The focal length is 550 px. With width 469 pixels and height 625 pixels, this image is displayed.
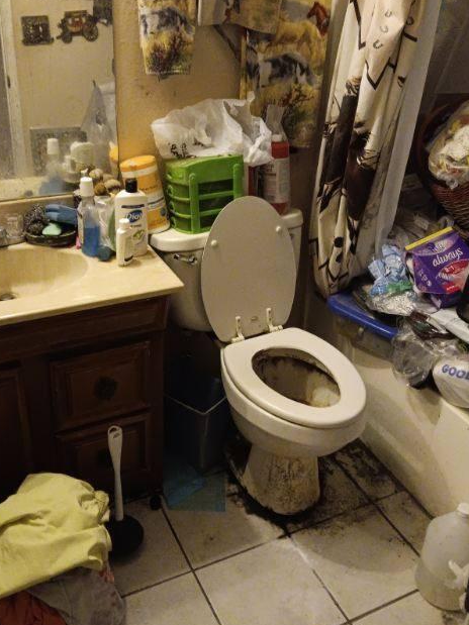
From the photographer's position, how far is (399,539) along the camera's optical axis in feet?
5.59

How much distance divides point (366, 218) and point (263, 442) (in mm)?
782

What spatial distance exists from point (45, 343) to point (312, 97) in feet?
3.75

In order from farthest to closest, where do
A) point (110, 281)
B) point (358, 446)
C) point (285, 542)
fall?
point (358, 446) → point (285, 542) → point (110, 281)

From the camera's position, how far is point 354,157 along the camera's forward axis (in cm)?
168

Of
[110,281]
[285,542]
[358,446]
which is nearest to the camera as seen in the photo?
[110,281]

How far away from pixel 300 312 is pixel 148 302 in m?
1.00

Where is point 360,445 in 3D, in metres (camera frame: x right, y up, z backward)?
(0.46, -0.49, -2.05)

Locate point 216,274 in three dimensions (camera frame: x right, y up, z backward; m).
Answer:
(-0.05, 0.12, -1.66)

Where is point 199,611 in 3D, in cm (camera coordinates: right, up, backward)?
(-9, -78, -147)

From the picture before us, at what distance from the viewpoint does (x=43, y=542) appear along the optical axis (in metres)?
1.16

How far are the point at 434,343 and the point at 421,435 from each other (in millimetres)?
309

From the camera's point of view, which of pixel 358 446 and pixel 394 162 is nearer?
pixel 394 162

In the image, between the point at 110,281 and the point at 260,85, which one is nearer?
the point at 110,281

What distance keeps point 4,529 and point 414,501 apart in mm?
1261

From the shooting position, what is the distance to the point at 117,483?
1507mm

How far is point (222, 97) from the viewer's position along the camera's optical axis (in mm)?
1716

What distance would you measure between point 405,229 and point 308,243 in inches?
14.4

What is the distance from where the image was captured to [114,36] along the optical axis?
1484 millimetres

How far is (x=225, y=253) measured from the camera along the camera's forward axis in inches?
65.6

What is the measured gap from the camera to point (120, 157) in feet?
5.37

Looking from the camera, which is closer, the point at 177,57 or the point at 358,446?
the point at 177,57

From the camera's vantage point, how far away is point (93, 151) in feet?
5.18
